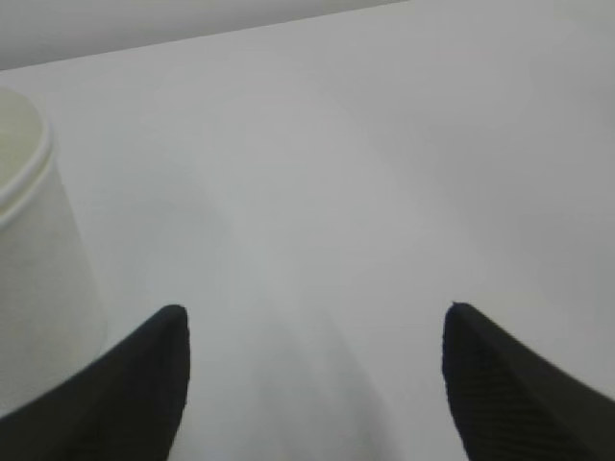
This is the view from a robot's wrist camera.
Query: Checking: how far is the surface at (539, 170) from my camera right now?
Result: The camera is 269 millimeters from the surface at (539, 170).
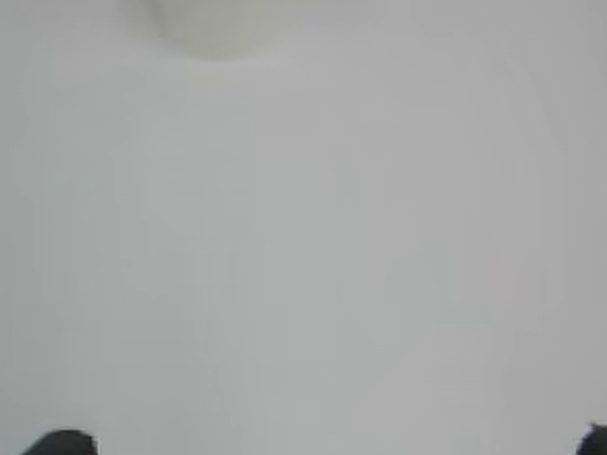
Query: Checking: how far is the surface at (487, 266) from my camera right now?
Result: The camera is 449 millimeters from the surface at (487, 266).
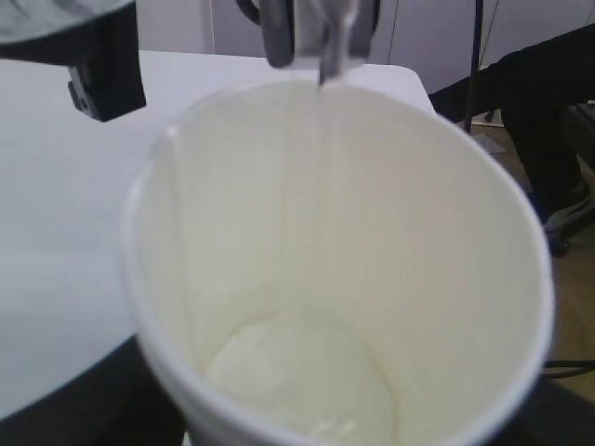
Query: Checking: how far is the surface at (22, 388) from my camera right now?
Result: The camera is 197 millimeters from the surface at (22, 388).
